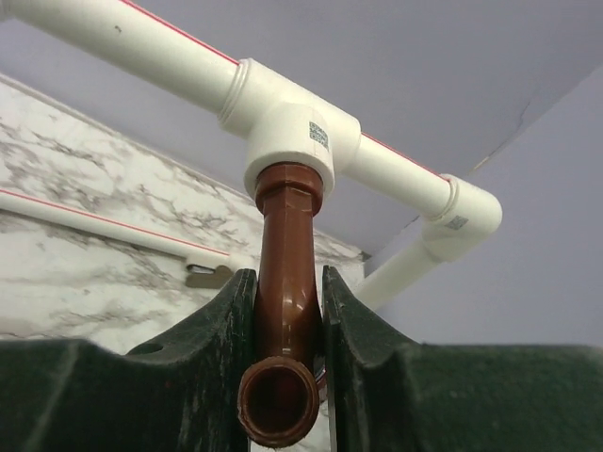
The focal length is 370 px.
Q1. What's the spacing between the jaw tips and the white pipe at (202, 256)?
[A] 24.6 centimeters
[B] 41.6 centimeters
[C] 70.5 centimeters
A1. B

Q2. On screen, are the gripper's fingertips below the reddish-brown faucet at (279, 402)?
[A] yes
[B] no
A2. B

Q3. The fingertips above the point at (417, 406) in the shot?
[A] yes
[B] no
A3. A

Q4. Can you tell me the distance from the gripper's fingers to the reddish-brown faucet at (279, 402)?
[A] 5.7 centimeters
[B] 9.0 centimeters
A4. A

